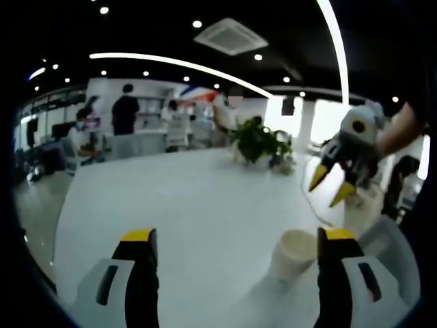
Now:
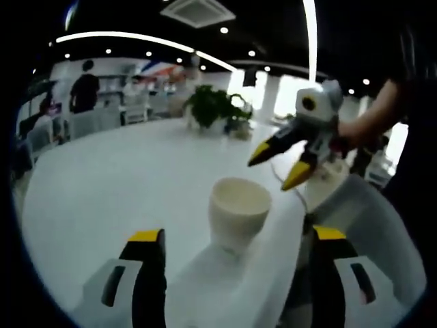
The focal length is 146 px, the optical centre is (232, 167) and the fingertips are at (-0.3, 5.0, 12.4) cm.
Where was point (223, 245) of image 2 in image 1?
[271, 277]
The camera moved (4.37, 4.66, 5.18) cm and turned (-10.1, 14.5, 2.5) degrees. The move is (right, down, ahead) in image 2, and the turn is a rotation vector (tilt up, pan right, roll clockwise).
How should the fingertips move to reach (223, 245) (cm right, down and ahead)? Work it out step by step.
Same point in image 1: (271, 277)
Lens distortion: too large to triangulate
Depth ≈ 17.2 cm
Right of the camera ≈ -1.2 cm
Down from the camera ≈ 10.2 cm
From the fingertips = (right, down, depth) − fingertips = (-1.2, 10.2, 17.2) − (-0.3, 5.0, 12.4) = (-0.9, 5.2, 4.8) cm
Is that point where the fingertips would close? no
